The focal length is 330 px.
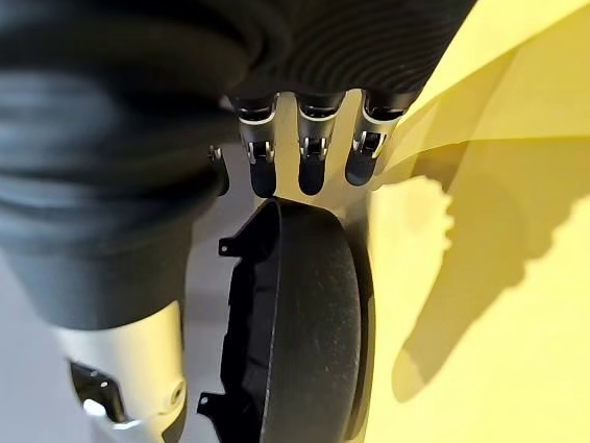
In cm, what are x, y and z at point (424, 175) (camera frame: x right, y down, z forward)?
(6.0, -2.1, 15.6)

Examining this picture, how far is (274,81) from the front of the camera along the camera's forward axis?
81mm

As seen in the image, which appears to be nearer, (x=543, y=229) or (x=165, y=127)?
(x=165, y=127)

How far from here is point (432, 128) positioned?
156 millimetres

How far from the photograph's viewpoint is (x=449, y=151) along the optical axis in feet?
0.468

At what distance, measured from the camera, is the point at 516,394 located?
0.332 ft

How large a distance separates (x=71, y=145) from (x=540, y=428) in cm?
13.4

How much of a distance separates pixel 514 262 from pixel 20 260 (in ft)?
0.426

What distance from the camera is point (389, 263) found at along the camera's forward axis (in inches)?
6.98

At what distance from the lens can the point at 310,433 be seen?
152mm

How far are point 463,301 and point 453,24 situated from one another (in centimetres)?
9.4

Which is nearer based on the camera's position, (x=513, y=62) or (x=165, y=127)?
(x=165, y=127)

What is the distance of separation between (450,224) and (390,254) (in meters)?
0.045

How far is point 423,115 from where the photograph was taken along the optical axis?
0.162 m

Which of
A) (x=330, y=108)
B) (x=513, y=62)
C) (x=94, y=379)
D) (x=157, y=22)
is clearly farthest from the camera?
(x=330, y=108)

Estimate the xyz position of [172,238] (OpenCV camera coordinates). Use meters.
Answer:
(-0.024, 0.003, 0.063)

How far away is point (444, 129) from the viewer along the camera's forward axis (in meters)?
0.147

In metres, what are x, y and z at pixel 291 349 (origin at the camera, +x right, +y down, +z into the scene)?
(-0.002, 0.061, 0.153)

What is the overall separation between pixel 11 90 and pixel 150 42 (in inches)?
0.72

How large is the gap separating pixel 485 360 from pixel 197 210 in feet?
0.367

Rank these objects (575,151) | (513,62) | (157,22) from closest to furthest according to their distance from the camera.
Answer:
(157,22), (575,151), (513,62)

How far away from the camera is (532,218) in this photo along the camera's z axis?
104mm
